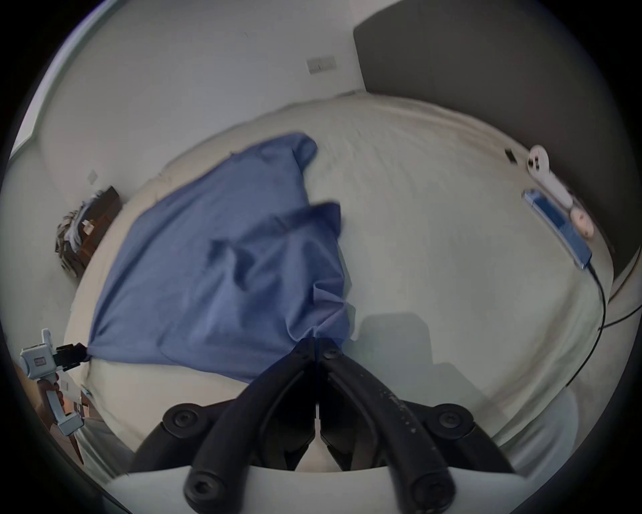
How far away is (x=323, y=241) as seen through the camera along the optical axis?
177mm

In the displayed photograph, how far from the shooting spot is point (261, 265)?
0.573 ft

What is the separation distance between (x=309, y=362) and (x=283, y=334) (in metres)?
0.06

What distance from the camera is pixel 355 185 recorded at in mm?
239

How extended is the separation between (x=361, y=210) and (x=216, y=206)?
0.781 ft

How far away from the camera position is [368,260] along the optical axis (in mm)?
167

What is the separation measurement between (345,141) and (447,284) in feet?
1.12

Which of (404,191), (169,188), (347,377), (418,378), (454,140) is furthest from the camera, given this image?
(169,188)

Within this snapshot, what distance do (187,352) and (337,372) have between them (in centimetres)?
16.2

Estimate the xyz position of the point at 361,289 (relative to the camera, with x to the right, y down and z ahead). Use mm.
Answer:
(33, 26, 153)

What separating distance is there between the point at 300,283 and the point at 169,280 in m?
0.21

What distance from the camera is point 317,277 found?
0.16m

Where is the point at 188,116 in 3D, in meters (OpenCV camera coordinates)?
(-0.913, -0.966, 0.841)

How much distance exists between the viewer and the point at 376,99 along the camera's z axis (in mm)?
644

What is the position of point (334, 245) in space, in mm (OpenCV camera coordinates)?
(13, -12, 181)

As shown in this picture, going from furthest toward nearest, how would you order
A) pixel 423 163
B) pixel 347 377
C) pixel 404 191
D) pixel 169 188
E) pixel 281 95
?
pixel 281 95 → pixel 169 188 → pixel 423 163 → pixel 404 191 → pixel 347 377

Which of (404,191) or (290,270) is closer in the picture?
(290,270)

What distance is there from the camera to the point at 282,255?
0.18 metres

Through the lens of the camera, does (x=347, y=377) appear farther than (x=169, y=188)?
No

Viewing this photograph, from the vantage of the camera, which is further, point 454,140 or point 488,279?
point 454,140

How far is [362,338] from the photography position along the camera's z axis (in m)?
0.13

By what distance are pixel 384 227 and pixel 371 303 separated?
0.08 m

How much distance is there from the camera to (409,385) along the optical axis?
0.340ft
